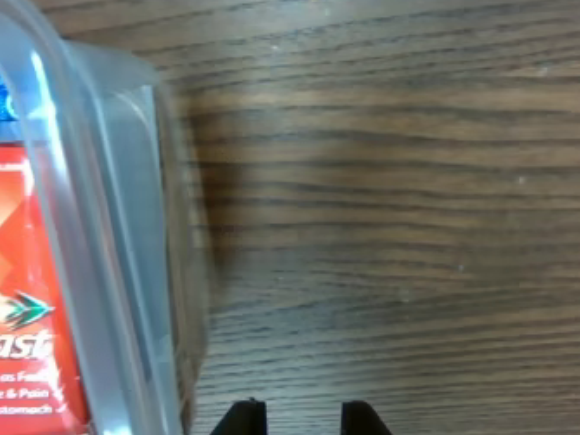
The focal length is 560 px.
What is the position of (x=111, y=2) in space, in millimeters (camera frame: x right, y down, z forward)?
(-56, -67, 177)

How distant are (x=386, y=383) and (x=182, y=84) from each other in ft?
0.419

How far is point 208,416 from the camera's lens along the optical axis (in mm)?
215

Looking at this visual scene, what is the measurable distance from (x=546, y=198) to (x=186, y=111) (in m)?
0.121

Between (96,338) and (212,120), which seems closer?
(96,338)

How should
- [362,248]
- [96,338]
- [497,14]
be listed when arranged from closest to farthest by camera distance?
[96,338]
[497,14]
[362,248]

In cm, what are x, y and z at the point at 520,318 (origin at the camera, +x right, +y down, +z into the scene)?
(8.0, 3.5, 19.4)

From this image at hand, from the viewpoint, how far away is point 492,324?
0.196m

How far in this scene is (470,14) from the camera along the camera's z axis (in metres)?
0.170

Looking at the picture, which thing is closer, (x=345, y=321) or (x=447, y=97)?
(x=447, y=97)

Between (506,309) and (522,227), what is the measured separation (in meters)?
0.030

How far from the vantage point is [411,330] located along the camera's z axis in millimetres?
199

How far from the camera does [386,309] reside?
0.648ft

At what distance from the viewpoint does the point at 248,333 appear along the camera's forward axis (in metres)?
0.204

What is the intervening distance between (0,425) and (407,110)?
0.146 metres

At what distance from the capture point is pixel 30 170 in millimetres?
122

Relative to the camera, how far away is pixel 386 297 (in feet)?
0.644

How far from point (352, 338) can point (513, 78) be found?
0.335 feet

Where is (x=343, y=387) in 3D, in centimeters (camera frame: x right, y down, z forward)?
(2.0, 6.3, 20.7)

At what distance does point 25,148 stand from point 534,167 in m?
0.148

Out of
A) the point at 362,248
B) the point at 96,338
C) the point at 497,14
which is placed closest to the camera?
the point at 96,338

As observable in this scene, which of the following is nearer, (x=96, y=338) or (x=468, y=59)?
(x=96, y=338)

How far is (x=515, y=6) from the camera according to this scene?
16.8 cm
